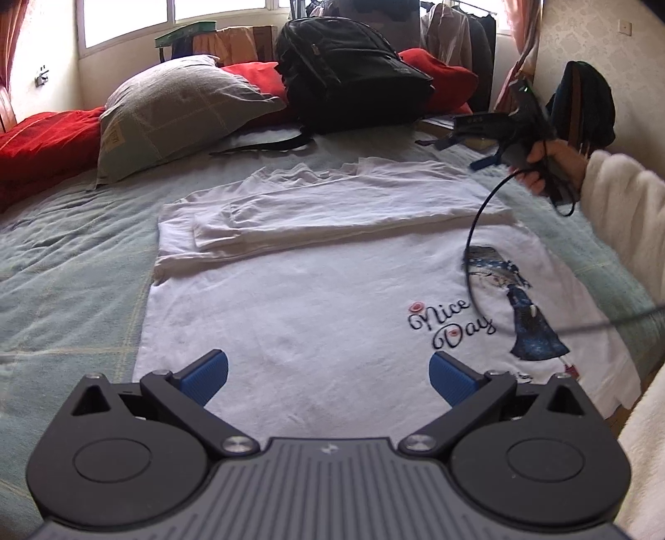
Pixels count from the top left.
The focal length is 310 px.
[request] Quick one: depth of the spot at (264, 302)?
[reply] about 26.2 centimetres
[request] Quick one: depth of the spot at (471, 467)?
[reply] about 4.9 centimetres
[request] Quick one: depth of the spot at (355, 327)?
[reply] about 24.5 centimetres
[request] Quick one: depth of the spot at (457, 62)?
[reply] about 146.1 centimetres
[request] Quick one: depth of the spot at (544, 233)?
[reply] about 36.5 centimetres
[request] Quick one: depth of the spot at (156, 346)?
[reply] about 22.1 centimetres
